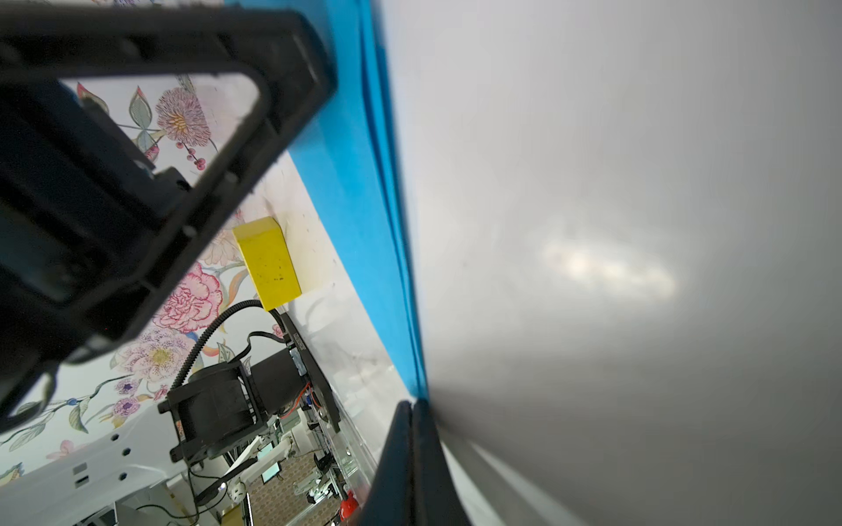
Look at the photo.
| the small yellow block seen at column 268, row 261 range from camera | 9 inches |
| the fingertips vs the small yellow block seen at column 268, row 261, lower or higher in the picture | lower |
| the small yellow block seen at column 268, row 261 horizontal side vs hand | left |
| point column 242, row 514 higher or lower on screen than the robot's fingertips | lower |
